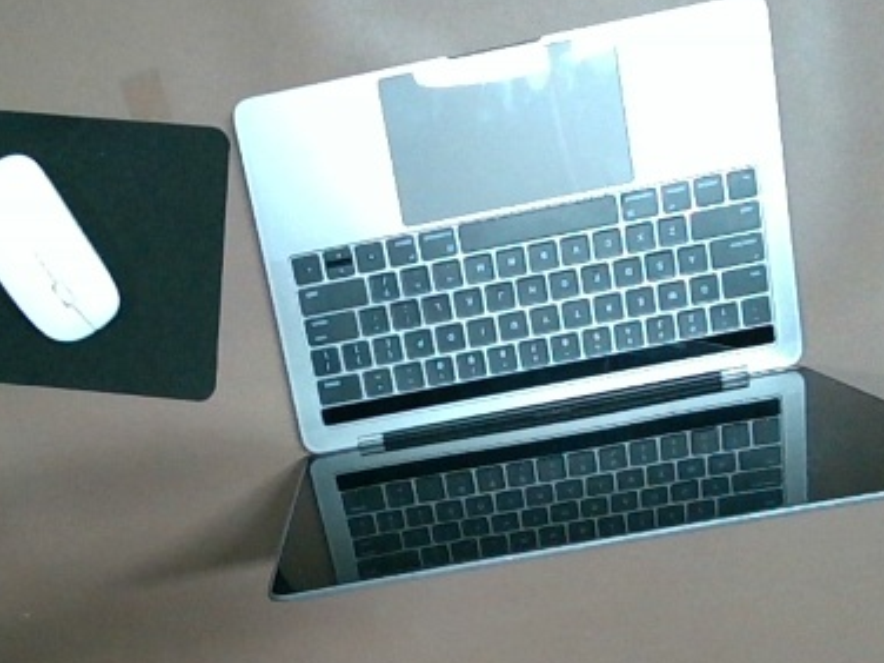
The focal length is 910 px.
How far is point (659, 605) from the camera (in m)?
0.574
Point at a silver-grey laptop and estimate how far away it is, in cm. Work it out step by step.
Pixel: (537, 231)
Edges: (272, 285), (784, 181)
Size in pixels = sqrt((784 - 272)^2 + (285 - 181)^2) = 522 px
Real size ≈ 30.1 cm
Distance from the camera = focal length * real size / size in pixels = 910 * 30.1 / 522 = 52.5 cm
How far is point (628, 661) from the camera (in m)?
0.581
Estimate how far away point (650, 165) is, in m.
0.520
